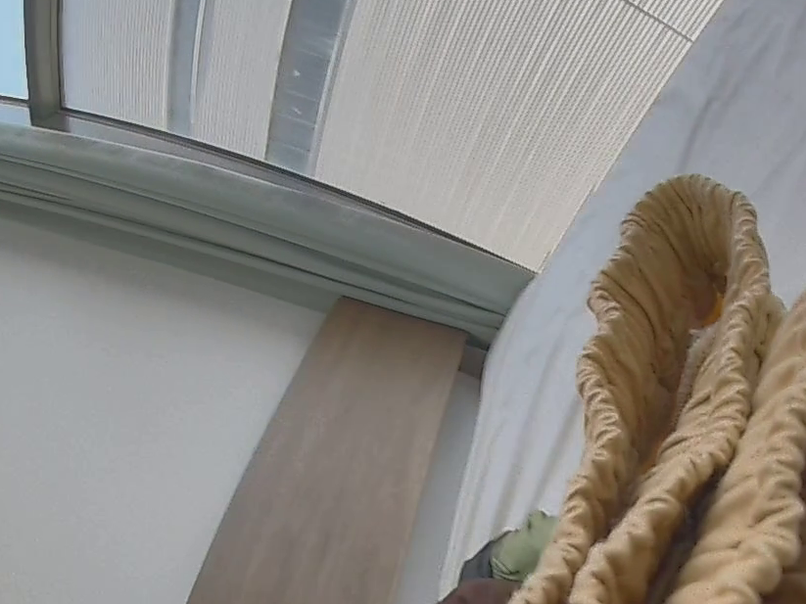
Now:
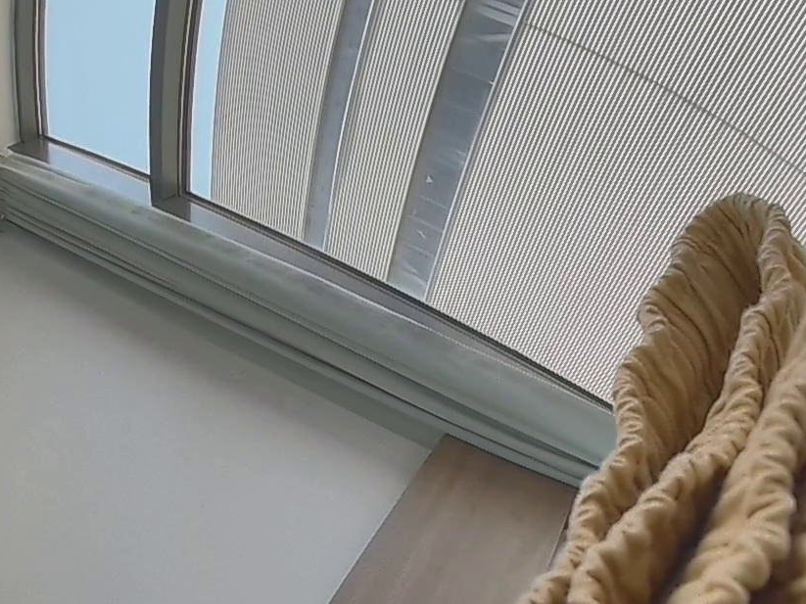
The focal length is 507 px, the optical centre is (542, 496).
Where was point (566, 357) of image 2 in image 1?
[448, 211]
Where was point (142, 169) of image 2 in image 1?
[18, 95]
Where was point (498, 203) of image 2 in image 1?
[367, 73]
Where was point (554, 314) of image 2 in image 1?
[427, 170]
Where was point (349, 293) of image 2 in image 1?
[232, 173]
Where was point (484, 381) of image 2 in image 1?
[369, 238]
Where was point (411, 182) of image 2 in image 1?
[284, 64]
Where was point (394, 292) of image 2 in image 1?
[274, 169]
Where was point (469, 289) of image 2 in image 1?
[350, 158]
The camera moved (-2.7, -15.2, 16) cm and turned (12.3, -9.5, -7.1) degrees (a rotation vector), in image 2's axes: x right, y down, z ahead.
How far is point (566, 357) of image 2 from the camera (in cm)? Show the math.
In image 1: (448, 211)
Lens distortion: too large to triangulate
Depth by eye ≈ 119.1 cm
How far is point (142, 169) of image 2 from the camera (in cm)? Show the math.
In image 1: (18, 95)
Lens distortion: too large to triangulate
Depth by eye ≈ 118.7 cm
